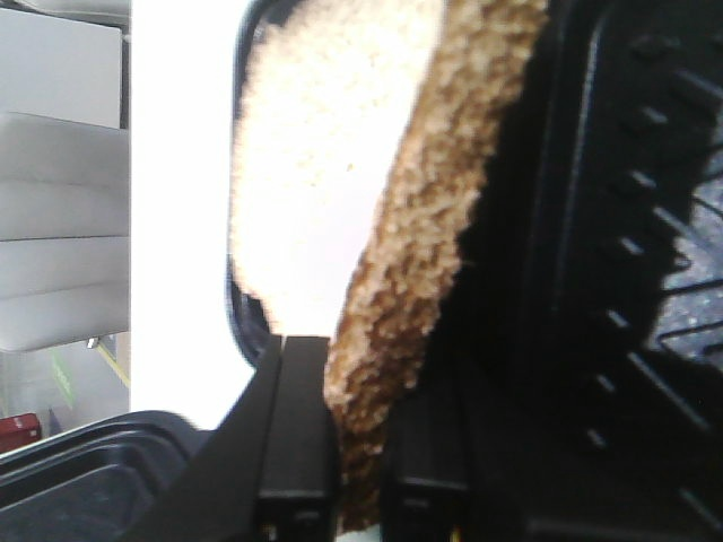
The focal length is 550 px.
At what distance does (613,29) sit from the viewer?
0.101 meters

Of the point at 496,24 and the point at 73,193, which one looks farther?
the point at 73,193

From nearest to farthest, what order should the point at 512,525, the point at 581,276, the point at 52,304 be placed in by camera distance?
the point at 512,525 → the point at 581,276 → the point at 52,304

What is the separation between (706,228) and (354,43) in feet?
0.335

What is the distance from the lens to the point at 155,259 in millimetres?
464

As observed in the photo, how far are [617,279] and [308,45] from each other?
11.3cm

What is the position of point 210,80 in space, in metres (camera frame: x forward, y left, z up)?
(0.368, 0.100, 0.109)

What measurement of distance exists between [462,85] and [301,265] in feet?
0.334

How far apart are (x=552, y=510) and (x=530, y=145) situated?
0.240ft

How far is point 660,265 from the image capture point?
99mm

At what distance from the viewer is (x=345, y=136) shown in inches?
6.32

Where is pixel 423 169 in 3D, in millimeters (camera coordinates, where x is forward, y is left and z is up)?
(83, -9, 11)

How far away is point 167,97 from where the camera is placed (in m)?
0.431

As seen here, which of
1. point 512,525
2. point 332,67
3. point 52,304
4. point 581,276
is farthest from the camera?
point 52,304

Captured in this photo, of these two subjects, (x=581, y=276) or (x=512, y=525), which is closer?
(x=512, y=525)

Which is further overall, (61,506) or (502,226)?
(61,506)

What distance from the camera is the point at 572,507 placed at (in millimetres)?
69

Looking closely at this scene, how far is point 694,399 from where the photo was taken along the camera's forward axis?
0.315 feet

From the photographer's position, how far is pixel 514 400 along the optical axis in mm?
121

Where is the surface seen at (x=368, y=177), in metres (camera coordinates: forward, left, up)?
(0.156, -0.002, 0.019)

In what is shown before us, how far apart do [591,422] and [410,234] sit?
0.188ft

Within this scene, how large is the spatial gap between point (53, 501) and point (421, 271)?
0.487 feet

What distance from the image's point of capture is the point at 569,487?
72 mm
